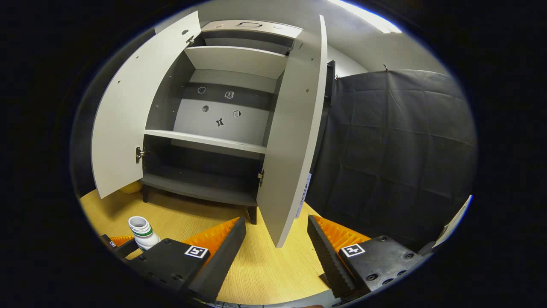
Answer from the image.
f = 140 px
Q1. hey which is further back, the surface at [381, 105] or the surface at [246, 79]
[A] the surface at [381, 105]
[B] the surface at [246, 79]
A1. A

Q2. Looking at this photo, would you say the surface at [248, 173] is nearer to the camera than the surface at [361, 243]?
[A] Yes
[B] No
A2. B

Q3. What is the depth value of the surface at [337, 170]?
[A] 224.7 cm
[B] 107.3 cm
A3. B

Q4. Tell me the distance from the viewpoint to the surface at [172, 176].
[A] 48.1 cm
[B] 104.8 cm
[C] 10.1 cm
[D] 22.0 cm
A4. A

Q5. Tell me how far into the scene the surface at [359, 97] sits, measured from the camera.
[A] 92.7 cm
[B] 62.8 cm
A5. A

